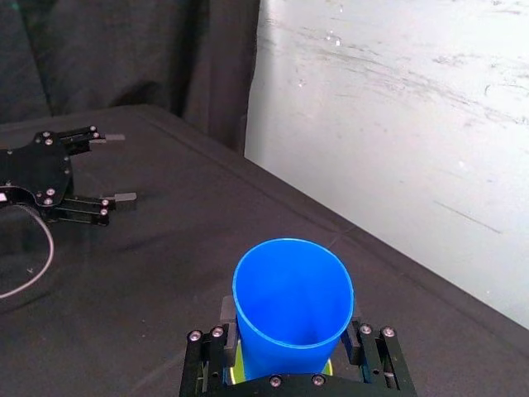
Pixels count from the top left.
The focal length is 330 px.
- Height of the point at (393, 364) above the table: 6.5 in
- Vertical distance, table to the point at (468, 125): 4.2 in
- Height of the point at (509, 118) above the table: 5.3 in
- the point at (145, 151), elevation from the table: 0.0 in
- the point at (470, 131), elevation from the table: 3.9 in
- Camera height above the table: 11.0 in
